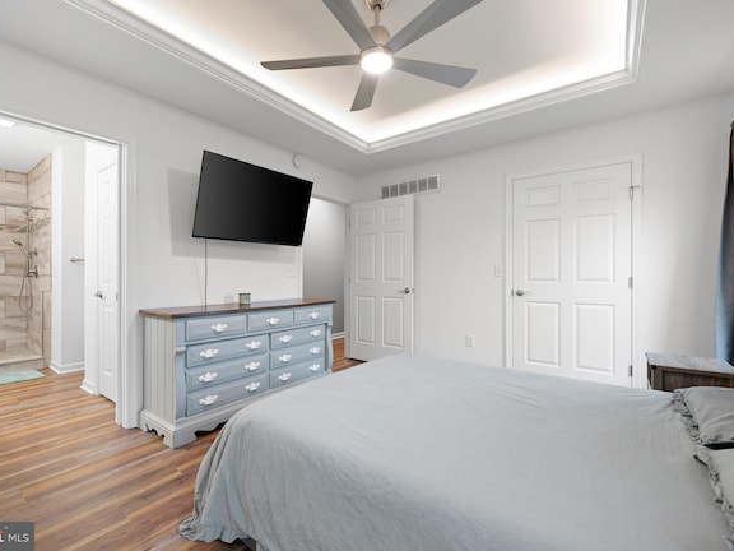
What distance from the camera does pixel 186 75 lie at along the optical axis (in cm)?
237

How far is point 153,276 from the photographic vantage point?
2.69 m

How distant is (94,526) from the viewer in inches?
61.3

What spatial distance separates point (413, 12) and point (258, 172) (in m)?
1.72

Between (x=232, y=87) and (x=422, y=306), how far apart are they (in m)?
2.92

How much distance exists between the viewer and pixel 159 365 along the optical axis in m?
2.46

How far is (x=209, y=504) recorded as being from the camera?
1347mm

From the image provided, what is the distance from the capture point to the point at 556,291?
3.44 meters

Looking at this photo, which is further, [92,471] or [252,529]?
[92,471]

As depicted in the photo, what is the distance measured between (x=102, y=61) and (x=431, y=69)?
6.75ft

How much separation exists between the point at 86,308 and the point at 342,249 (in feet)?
12.5

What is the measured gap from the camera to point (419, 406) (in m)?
1.47

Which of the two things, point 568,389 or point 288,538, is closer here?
point 288,538

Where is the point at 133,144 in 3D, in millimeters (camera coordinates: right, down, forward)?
(-1732, -963, 2561)

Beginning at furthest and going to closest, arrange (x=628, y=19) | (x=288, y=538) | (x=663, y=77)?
(x=663, y=77), (x=628, y=19), (x=288, y=538)

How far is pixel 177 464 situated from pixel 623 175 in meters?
4.03

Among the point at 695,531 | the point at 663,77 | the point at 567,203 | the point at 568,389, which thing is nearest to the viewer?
the point at 695,531

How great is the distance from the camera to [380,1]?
6.28 ft

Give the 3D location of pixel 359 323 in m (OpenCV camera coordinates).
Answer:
(-0.10, 0.63, 4.66)

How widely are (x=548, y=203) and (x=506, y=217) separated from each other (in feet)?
1.28

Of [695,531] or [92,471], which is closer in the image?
[695,531]

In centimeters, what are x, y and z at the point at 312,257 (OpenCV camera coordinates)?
(-90, -30, 582)

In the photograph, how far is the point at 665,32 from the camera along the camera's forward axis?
2.08m
